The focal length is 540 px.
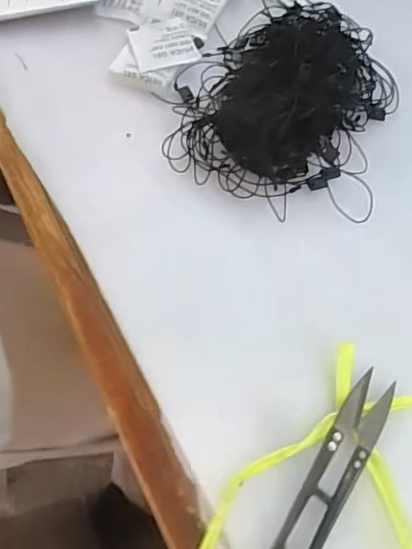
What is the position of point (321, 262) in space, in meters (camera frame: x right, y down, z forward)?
(0.059, -0.006, 0.280)

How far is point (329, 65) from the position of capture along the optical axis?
0.29 meters

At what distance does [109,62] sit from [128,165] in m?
0.07

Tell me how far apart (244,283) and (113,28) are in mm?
194

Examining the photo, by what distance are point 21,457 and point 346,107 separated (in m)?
0.33

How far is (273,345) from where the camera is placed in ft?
0.90

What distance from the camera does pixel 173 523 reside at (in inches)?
10.50

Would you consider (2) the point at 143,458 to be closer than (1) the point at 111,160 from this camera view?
Yes

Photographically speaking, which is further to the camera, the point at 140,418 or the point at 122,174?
the point at 122,174

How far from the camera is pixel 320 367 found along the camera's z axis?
0.884ft

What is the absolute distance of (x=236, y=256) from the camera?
288mm

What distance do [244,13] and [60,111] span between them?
0.14 meters

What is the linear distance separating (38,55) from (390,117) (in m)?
0.22

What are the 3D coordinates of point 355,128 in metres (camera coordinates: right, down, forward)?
(0.089, -0.087, 0.319)

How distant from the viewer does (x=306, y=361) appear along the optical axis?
27.0cm

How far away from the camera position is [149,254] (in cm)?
29.8

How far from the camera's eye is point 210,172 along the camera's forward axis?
30.6 cm

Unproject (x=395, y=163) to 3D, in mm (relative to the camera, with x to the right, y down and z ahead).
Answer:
(114, -66, 323)

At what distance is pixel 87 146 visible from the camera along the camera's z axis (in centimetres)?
32.9

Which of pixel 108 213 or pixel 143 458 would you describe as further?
pixel 108 213

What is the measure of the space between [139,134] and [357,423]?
0.20m
